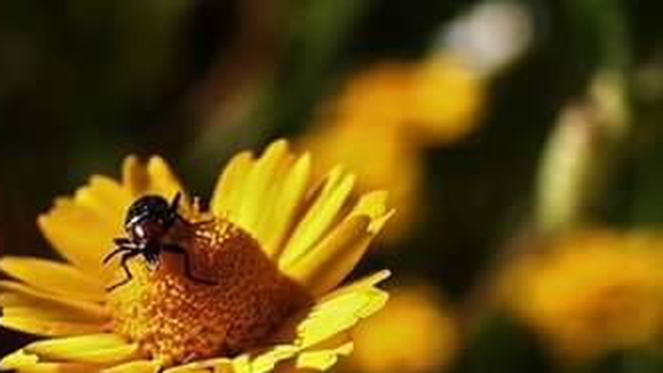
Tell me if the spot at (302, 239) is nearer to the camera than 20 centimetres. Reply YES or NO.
NO
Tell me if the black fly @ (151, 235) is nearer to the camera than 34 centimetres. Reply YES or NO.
YES
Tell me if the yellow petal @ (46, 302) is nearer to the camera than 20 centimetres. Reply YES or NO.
NO
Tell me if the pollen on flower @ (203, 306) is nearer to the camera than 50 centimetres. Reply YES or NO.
YES
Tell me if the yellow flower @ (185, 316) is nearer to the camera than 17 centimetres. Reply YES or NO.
NO
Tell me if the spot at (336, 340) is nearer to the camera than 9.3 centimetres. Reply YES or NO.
NO
